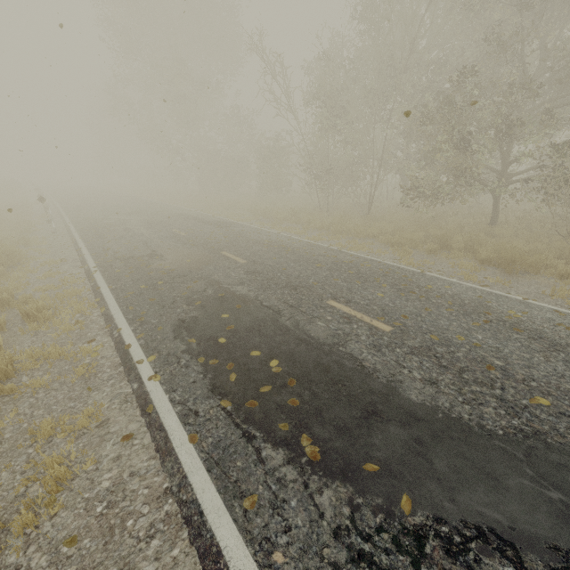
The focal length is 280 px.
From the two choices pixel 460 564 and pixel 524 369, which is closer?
pixel 460 564

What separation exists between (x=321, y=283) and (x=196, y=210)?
50.8 ft

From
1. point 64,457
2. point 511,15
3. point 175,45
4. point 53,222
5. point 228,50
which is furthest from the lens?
point 228,50

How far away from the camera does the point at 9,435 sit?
346 cm

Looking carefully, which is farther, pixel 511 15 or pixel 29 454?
pixel 511 15

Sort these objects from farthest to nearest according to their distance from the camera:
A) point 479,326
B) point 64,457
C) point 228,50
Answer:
point 228,50, point 479,326, point 64,457

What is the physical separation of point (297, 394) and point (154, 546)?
6.46 ft

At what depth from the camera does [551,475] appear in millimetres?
2660

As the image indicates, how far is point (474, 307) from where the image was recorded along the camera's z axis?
19.2 ft

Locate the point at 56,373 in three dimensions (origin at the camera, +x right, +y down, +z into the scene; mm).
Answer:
(-3604, 1398, 4496)

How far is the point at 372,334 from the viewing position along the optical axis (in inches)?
192

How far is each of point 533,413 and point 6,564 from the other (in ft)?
17.4

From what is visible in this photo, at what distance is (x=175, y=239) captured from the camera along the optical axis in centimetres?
1159

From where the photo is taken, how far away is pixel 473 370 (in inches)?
158

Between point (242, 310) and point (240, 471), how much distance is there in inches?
130

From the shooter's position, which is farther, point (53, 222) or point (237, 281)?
point (53, 222)

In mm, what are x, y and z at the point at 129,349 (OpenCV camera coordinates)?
(-2622, 1089, 4809)

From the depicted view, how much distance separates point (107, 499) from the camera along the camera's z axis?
109 inches

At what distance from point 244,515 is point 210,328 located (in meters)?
3.19

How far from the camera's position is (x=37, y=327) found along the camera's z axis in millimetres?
5707

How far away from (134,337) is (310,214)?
1363 cm

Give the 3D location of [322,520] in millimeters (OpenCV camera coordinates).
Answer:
(320, 1992, 2410)

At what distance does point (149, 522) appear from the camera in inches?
101
